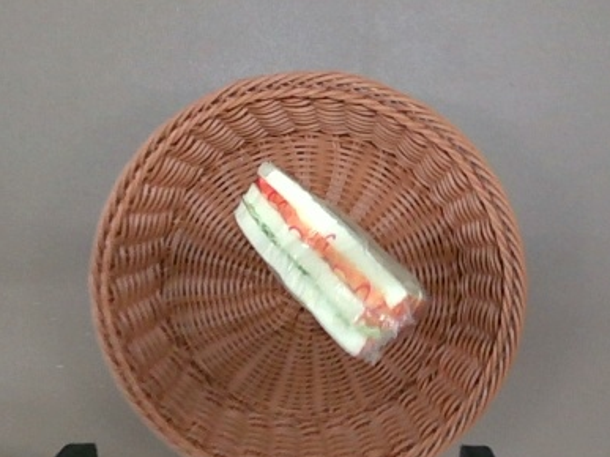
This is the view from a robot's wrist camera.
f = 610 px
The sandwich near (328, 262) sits 0.36 m from the camera.
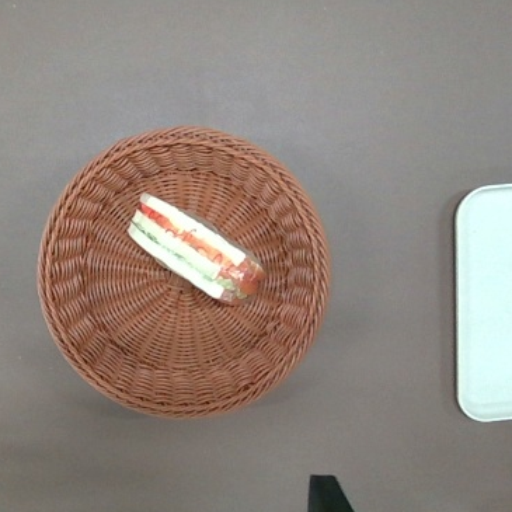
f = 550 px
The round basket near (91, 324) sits 0.59 m from the camera.
